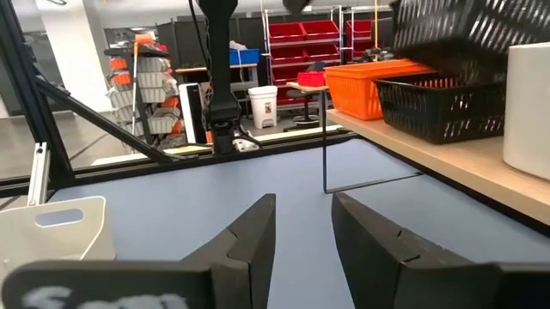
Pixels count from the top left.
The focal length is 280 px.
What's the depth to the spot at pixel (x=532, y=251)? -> 31.6 centimeters
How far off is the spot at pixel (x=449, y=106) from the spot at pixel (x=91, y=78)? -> 517.2 centimeters
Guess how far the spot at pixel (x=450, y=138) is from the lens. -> 24.5 centimeters
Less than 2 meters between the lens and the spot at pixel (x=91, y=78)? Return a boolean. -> false
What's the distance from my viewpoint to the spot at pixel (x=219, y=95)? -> 61.1 centimeters
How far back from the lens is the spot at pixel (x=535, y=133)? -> 17.2 centimeters
